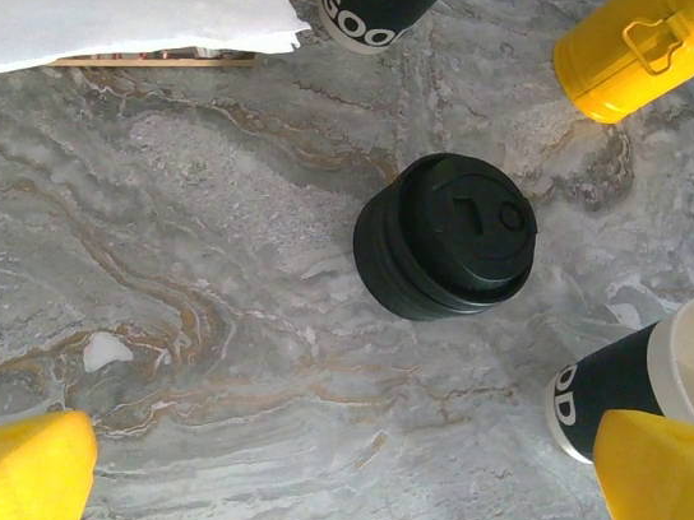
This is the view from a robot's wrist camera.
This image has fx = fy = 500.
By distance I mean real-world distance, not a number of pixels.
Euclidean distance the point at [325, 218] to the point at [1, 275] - 0.170 metres
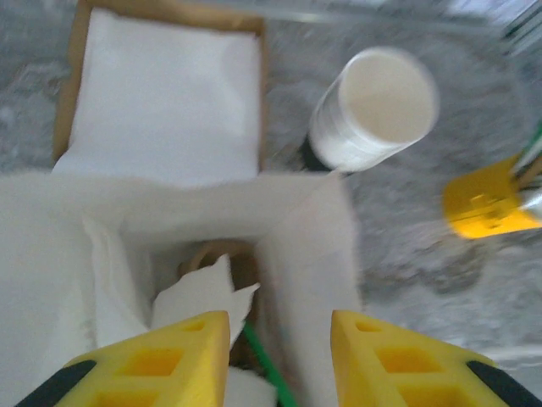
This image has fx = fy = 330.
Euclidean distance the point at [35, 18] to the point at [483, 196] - 0.595 metres
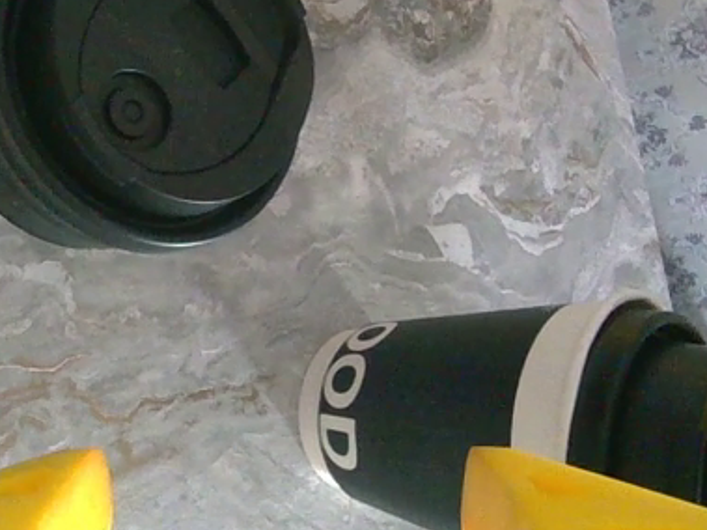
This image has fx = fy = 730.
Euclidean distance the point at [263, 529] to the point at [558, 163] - 0.269 metres
